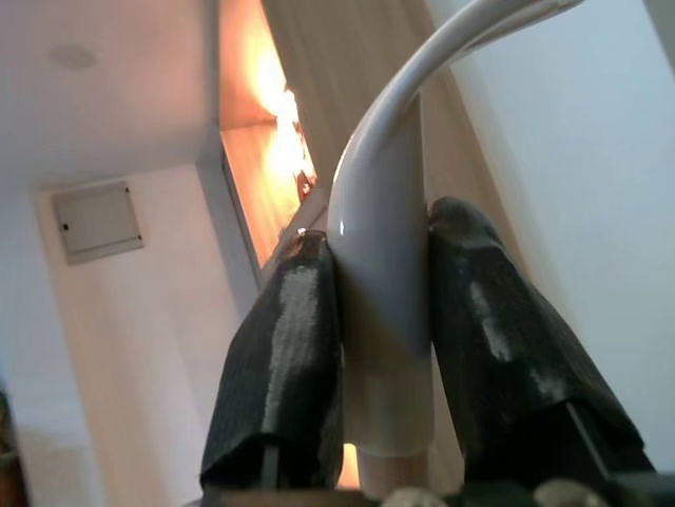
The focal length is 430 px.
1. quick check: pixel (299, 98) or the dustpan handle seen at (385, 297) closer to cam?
dustpan handle seen at (385, 297)
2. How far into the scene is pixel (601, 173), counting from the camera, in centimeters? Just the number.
82.2
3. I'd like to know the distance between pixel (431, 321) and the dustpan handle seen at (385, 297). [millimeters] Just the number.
12
